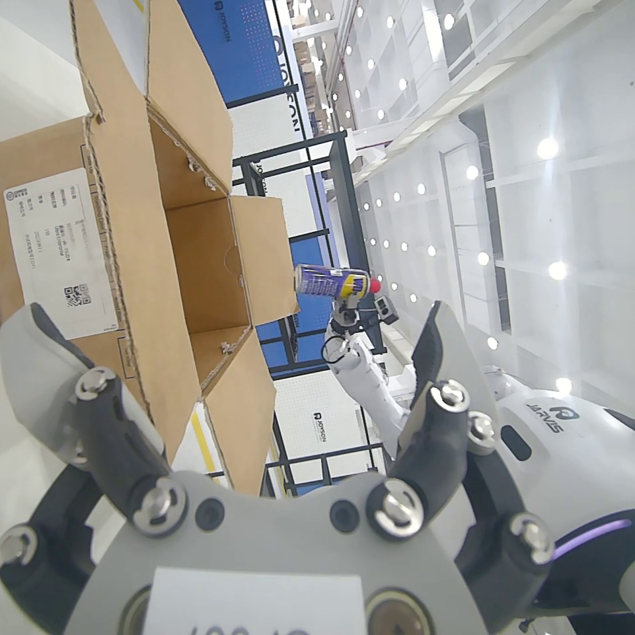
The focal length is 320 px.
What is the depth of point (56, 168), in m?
0.238
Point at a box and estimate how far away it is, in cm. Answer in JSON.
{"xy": [111, 219], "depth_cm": 12.1}
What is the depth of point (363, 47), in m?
5.774
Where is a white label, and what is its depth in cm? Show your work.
Pixel: (58, 253)
Endpoints: (42, 178), (76, 337)
Apparent size = sqrt((76 - 42)**2 + (337 - 178)**2) = 163 px
Physical size ~ 12.7 cm
Distance from the camera = focal length * physical size / apparent size = 320 * 12.7 / 163 = 24.9 cm
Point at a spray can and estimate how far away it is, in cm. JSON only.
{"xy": [314, 279], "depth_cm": 64.9}
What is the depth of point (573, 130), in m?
3.529
